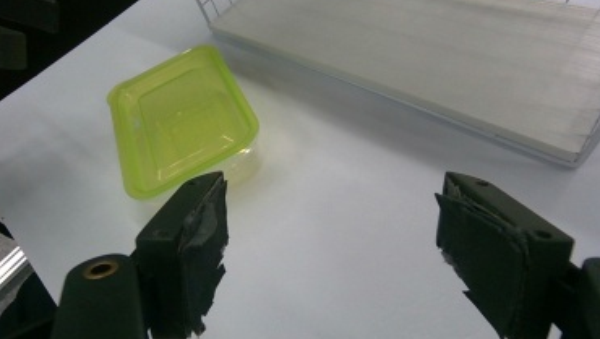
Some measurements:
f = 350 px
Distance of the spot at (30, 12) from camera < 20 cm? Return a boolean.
false
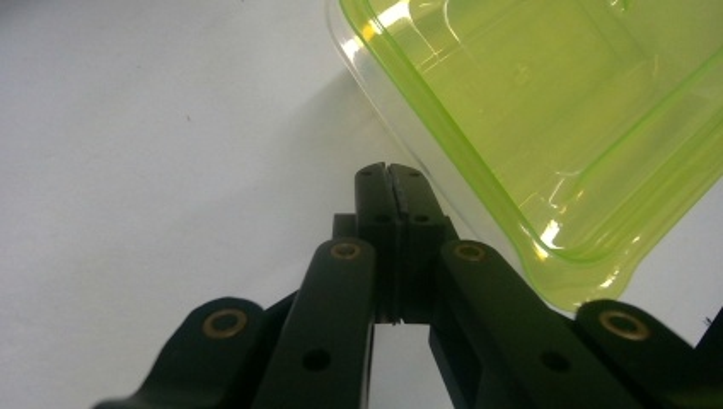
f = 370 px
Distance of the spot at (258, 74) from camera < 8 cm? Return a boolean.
false
